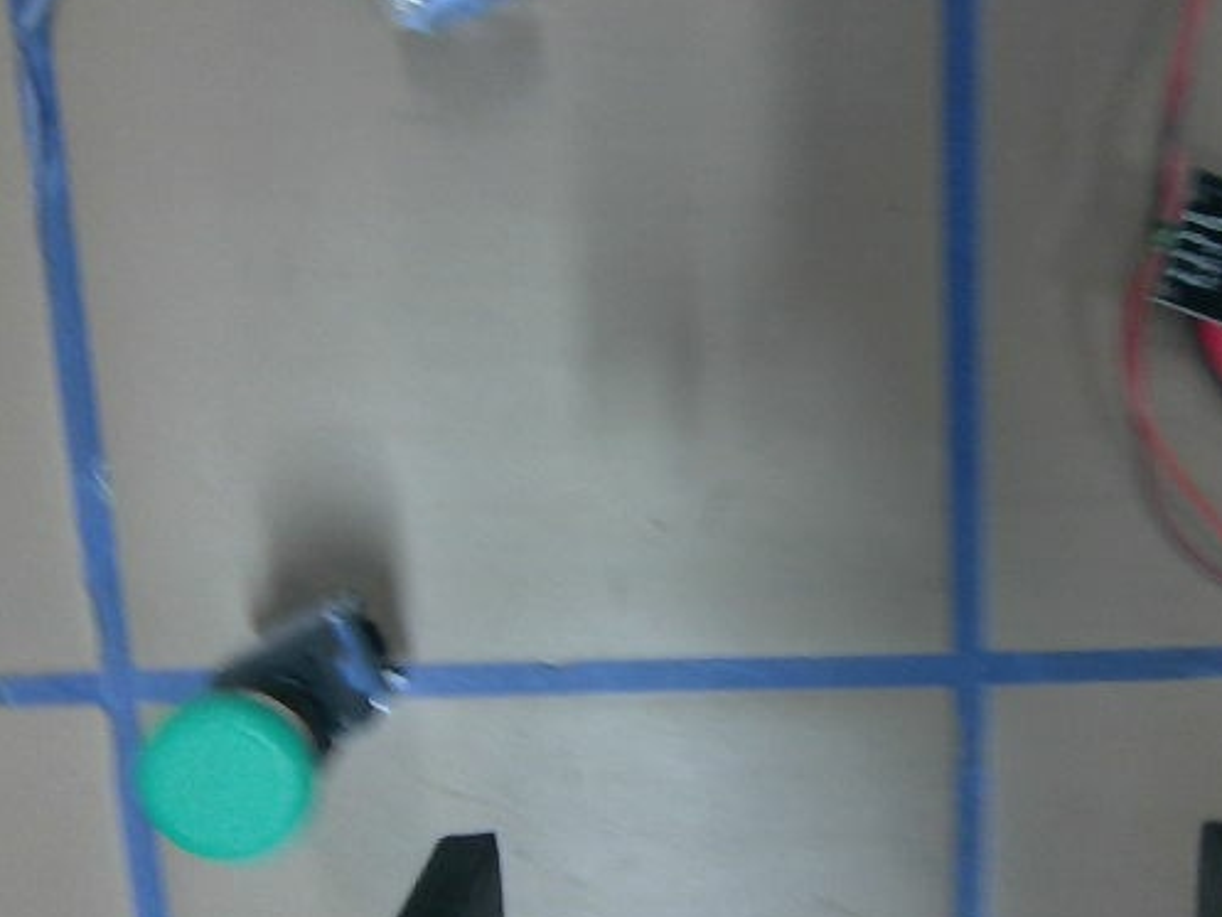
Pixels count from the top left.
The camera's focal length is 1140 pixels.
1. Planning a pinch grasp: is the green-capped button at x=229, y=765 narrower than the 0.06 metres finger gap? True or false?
true
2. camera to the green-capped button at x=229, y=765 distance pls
Roughly 24.5 centimetres.
